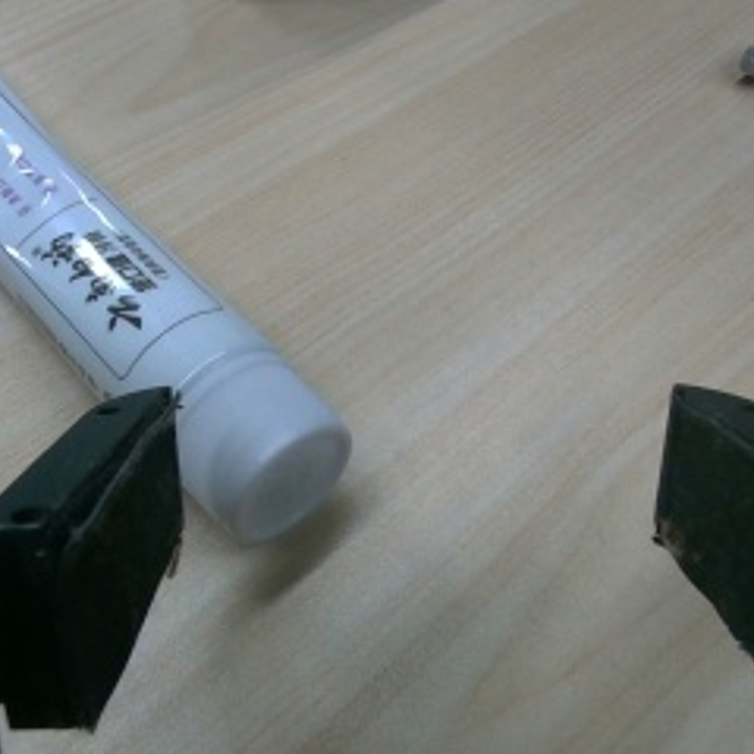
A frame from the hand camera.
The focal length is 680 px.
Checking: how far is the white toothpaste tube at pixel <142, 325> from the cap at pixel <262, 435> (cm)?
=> 3.1 cm
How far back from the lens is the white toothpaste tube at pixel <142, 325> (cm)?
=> 12.0 cm
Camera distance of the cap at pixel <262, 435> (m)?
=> 0.110 m
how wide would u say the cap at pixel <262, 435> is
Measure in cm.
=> 3.0 cm
